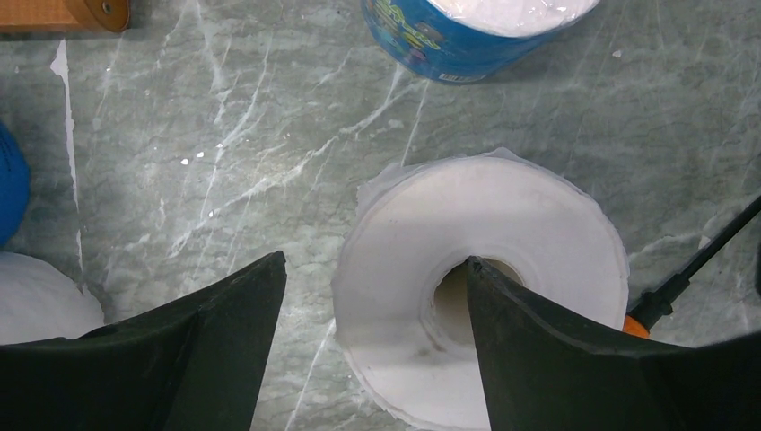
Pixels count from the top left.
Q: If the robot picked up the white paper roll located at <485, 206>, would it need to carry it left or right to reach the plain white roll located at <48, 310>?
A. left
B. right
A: A.
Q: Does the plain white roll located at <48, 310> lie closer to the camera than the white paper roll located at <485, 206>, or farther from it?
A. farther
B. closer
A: A.
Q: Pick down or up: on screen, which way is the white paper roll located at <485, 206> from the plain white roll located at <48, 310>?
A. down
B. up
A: B.
